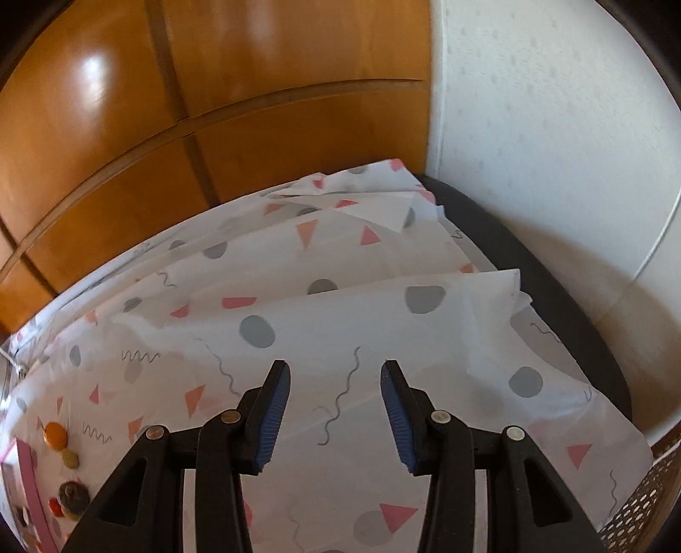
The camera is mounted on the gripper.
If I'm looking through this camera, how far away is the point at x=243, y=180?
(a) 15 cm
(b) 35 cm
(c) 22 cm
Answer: (b)
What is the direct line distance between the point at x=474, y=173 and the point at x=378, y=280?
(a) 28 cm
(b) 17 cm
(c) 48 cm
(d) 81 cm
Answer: (a)
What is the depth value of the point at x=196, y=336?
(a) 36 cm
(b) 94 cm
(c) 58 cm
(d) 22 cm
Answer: (d)
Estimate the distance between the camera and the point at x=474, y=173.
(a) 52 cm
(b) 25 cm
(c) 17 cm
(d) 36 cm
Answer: (d)
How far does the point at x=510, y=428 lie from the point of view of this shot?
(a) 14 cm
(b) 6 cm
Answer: (b)
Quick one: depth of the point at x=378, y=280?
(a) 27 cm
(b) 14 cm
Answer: (a)
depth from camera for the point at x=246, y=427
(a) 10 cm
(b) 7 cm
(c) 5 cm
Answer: (b)
